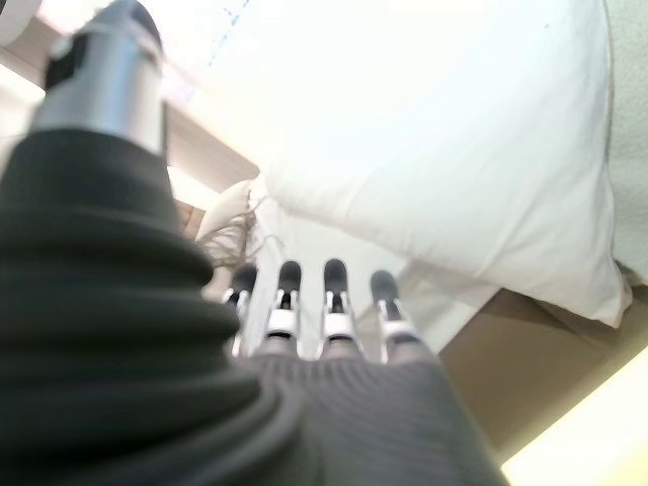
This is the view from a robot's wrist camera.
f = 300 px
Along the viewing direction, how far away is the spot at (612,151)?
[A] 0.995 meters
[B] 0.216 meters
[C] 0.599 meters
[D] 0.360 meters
[D] 0.360 meters
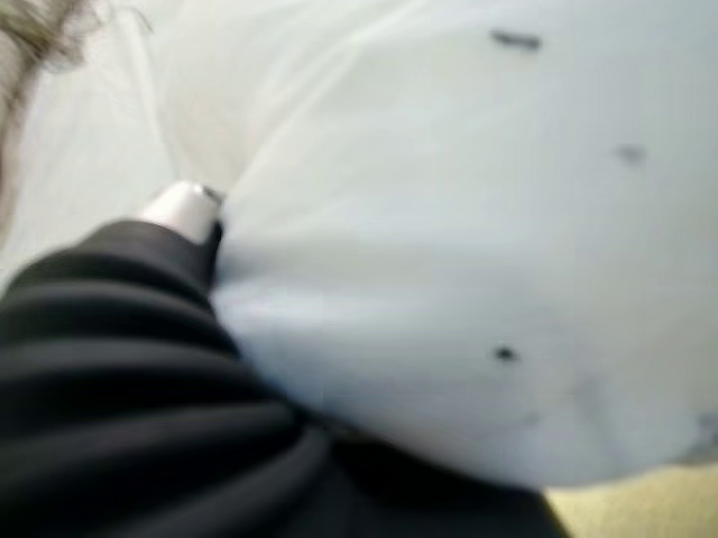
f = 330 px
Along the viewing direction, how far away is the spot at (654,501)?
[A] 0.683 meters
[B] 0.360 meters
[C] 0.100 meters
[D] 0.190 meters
[B] 0.360 meters
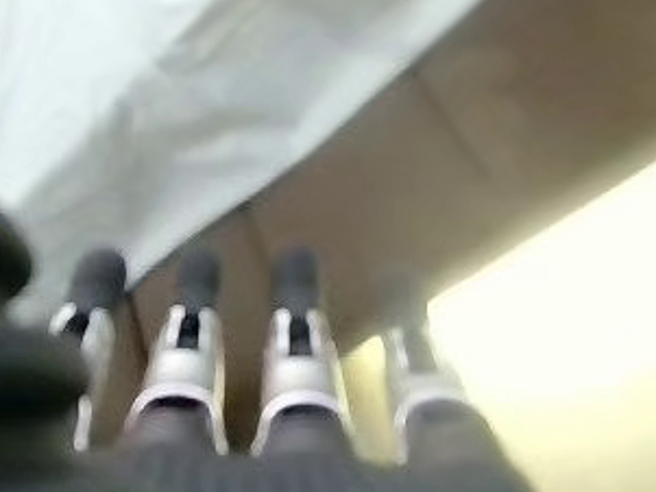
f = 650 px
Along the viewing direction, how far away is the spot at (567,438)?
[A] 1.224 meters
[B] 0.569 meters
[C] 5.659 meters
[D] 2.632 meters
[B] 0.569 meters
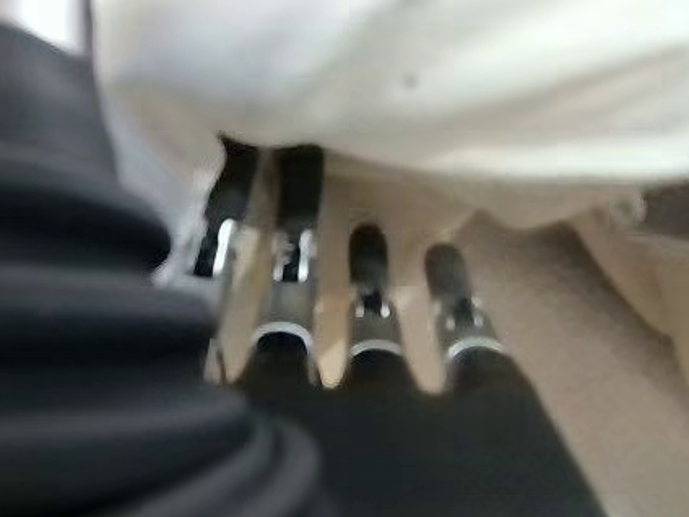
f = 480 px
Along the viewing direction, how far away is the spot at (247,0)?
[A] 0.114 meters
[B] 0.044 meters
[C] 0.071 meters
[C] 0.071 meters
